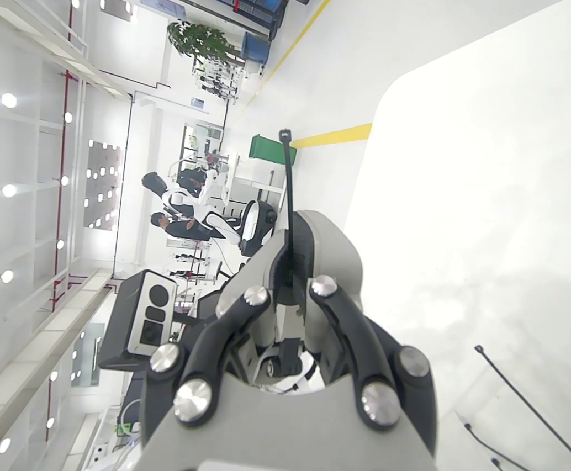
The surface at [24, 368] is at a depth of 4202 millimeters.
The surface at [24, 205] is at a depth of 4228 millimeters.
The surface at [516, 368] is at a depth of 202 millimeters.
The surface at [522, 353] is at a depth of 200 millimeters.
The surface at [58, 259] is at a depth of 5256 millimeters.
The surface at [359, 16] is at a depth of 1858 millimeters.
